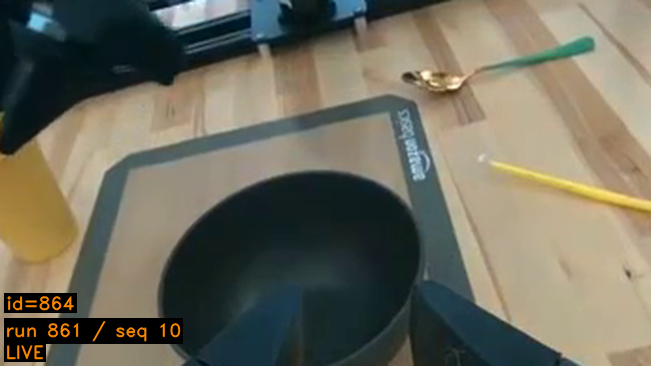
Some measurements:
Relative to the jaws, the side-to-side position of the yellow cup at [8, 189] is 23.6 cm left.
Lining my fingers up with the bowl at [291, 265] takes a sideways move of 2.0 cm left.
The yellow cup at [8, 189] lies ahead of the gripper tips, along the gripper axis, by 34.1 cm.
